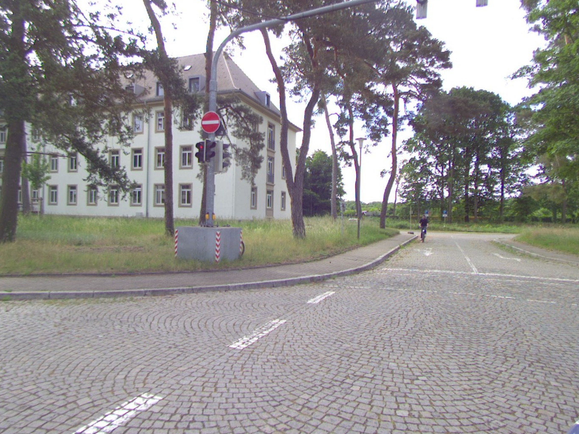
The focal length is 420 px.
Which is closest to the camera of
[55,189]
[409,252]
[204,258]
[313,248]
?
[204,258]

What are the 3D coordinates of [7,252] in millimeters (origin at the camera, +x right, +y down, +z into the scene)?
(-7785, 942, 10943)

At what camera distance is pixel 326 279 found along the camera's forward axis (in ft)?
35.8

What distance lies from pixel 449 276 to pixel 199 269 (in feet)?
21.7

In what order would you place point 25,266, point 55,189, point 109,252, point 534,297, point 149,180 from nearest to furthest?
1. point 534,297
2. point 25,266
3. point 109,252
4. point 149,180
5. point 55,189

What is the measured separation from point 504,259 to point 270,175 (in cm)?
3050

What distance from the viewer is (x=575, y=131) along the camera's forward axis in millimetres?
21440

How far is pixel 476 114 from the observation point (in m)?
34.1

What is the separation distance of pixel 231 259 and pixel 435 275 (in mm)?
5542

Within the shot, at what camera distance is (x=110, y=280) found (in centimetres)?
878

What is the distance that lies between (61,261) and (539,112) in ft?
61.8

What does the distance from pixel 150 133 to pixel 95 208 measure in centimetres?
1008

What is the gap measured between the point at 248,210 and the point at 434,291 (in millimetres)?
31754

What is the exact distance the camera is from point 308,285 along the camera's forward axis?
9.68 metres

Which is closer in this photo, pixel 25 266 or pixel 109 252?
pixel 25 266

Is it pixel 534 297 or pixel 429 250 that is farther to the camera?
pixel 429 250

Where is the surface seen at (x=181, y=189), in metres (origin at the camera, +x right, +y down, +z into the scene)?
(-10.25, -2.51, 39.13)

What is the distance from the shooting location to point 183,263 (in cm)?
1058

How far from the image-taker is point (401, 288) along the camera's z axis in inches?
361

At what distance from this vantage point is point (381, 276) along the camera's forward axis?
1128 centimetres

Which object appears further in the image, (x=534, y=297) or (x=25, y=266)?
(x=25, y=266)

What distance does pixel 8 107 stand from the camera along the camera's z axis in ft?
30.9

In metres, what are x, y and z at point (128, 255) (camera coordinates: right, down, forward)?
(-4.25, 0.98, 10.73)
